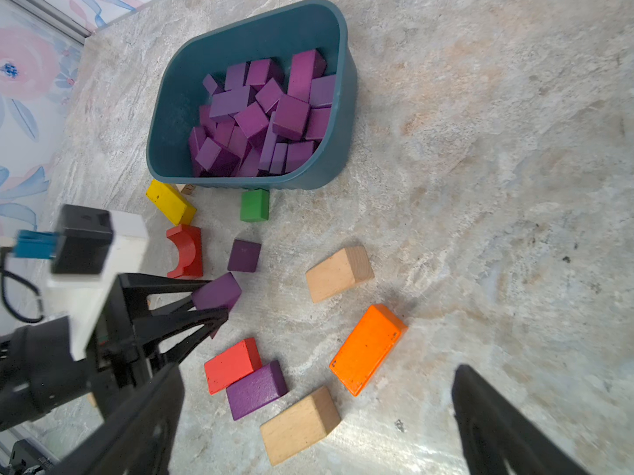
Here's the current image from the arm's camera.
Which side of the green wooden cube seen at x=253, y=199 would I tap, right or left as seen in the image, to move it closer to the orange block seen at x=379, y=330?
Left
If the orange block seen at x=379, y=330 and the green wooden cube seen at x=253, y=199 were accidentally swapped, on which side of the green wooden cube seen at x=253, y=199 would the orange block seen at x=379, y=330 then be, right or left?
Left
